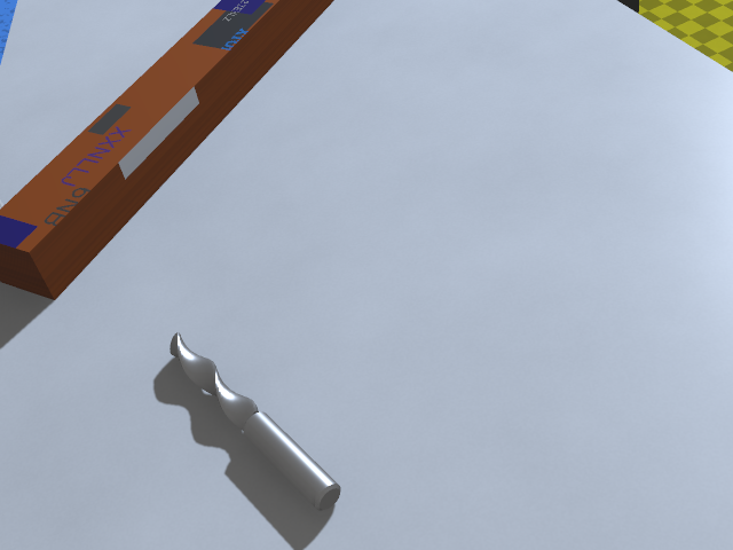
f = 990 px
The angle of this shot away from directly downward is 45 deg.
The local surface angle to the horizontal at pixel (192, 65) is 0 deg.
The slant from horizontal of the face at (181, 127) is 90 deg.
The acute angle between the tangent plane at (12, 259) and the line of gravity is 0 deg.
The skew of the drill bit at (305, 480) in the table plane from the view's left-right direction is 50 deg.
